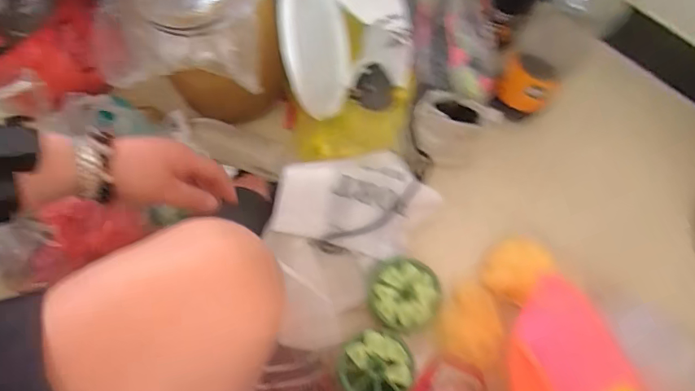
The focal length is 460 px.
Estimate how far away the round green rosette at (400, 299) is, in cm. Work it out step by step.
Endpoints: (404, 257), (404, 333)
Actual size ≈ 11.5 cm
Apparent size = 333 − 257 = 76 px
Depth = focal length × actual size ÷ apparent size = 460 × 11.5 ÷ 76 = 69.6 cm
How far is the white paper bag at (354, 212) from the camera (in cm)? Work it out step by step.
Endpoints: (282, 169), (433, 208)
Actual size ≈ 24.3 cm
Apparent size = √((433 − 282)² + (208 − 169)²) = 156 px
Depth = focal length × actual size ÷ apparent size = 460 × 24.3 ÷ 156 = 71.7 cm
